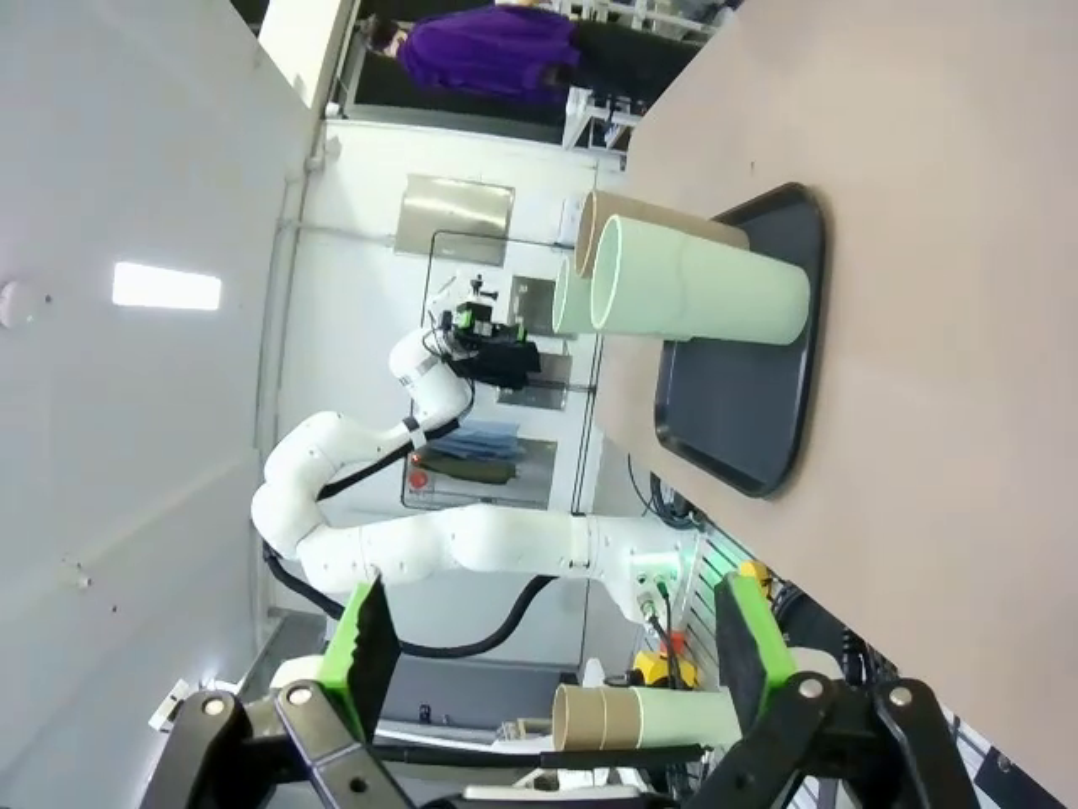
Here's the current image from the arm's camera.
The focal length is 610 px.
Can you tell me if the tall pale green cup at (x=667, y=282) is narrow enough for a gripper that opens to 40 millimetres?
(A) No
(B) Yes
A
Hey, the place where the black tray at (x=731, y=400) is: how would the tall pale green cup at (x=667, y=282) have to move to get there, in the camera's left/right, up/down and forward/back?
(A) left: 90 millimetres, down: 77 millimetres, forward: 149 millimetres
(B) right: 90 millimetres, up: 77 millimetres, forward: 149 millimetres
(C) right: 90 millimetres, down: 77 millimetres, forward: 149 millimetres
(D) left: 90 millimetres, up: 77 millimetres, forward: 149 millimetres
C
